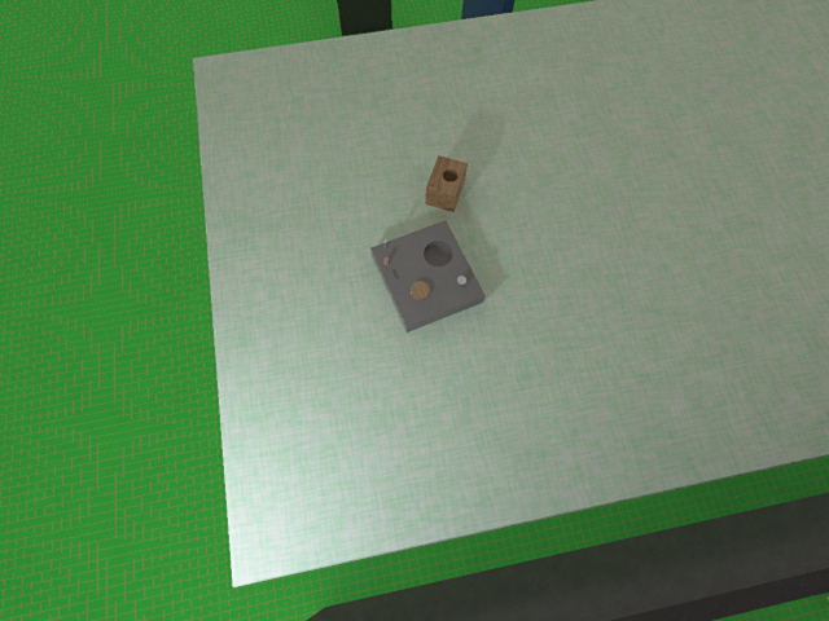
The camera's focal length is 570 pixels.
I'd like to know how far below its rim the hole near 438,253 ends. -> 1.8 cm
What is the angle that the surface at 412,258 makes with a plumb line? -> 90 deg
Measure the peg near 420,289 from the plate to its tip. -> 0.6 cm
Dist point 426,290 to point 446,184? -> 19.6 cm
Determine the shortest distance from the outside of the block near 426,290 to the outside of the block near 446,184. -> 3.6 cm
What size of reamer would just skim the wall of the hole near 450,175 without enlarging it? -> 2.7 cm
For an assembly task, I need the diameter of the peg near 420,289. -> 3.1 cm
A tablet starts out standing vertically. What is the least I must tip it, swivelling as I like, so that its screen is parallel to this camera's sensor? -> 67 deg
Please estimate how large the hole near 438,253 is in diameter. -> 4.9 cm
